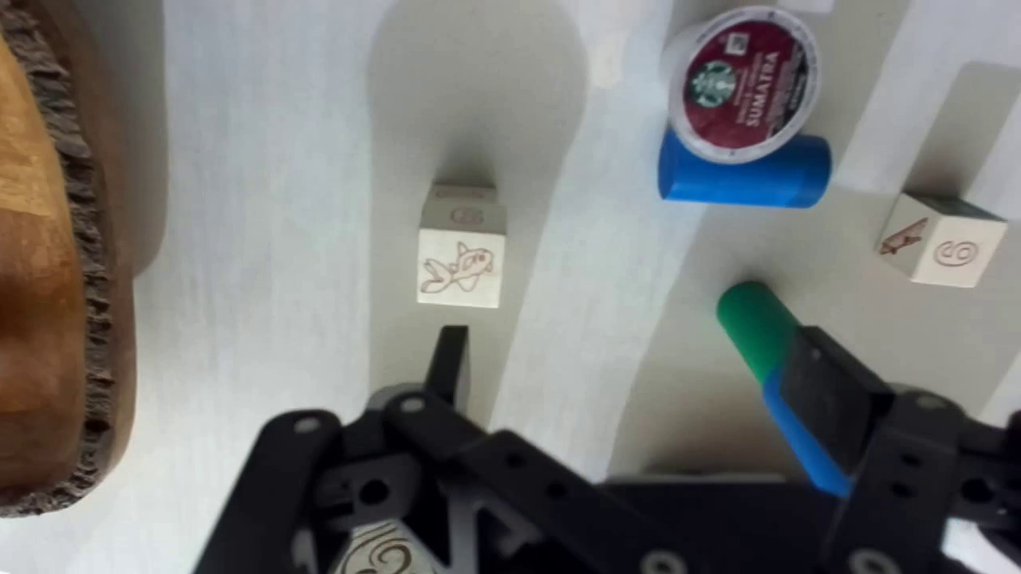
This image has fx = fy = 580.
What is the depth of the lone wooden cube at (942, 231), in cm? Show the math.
Real span ~ 4.1 cm
Opposite edges: (918, 283), (959, 198)
Apparent span = sqrt((959 - 918)**2 + (283 - 198)**2) = 94 px
Distance = focal length * real span / apparent span = 580 * 4.1 / 94 = 25.3 cm
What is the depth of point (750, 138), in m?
0.199
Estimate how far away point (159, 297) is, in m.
0.275
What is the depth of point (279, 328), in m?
0.284
